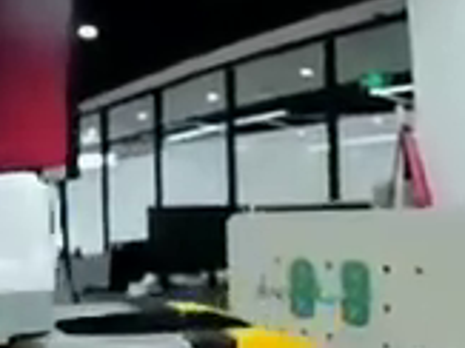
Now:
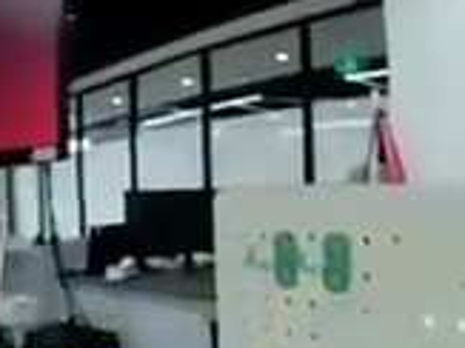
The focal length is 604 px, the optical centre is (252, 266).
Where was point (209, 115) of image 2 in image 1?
[234, 131]
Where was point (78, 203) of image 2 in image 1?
[102, 218]
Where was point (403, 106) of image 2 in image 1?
[428, 122]
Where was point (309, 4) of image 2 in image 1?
[333, 18]
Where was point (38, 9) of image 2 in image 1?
[50, 22]
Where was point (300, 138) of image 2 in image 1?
[325, 154]
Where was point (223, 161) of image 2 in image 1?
[248, 177]
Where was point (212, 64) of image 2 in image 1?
[237, 79]
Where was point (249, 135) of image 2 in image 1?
[274, 151]
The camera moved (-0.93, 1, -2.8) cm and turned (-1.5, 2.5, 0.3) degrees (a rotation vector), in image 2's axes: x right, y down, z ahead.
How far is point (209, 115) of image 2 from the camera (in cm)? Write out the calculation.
Match in image 1: (234, 131)
Lens distortion: small
Without the rotation = (234, 131) rotated by (1.5, -2.5, -0.3) degrees = (207, 114)
Parallax in x = 207 - 209 = -2 px, too small to triangulate
Estimated depth ~ 484.4 cm
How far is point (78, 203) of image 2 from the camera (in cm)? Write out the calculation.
Match in image 1: (102, 218)
Lens distortion: too large to triangulate
Estimated depth ~ 532.3 cm
